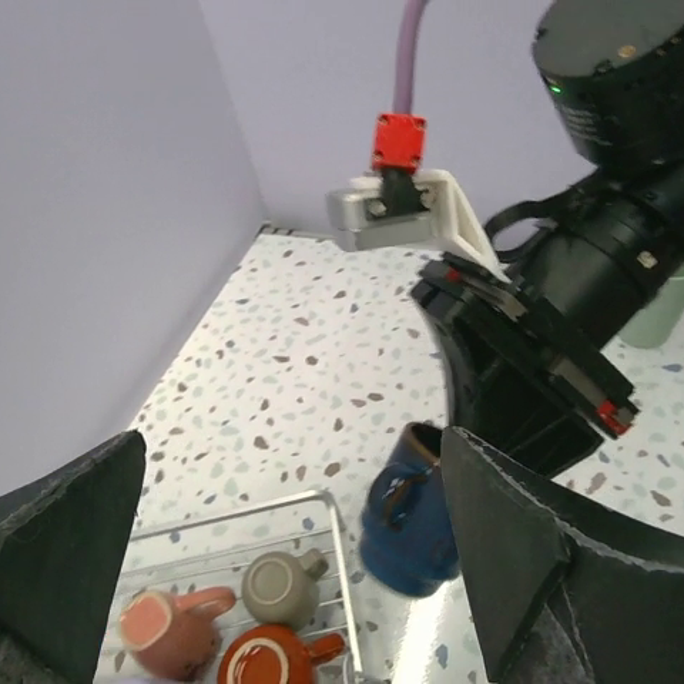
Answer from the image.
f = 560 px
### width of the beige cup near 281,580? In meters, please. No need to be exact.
That'd be about 0.07 m.

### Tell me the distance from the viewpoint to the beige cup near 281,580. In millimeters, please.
The beige cup near 281,580 sits about 482 mm away.

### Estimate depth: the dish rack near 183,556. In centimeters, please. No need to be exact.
The camera is 62 cm from the dish rack near 183,556.

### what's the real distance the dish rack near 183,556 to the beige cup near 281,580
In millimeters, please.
Roughly 187 mm.

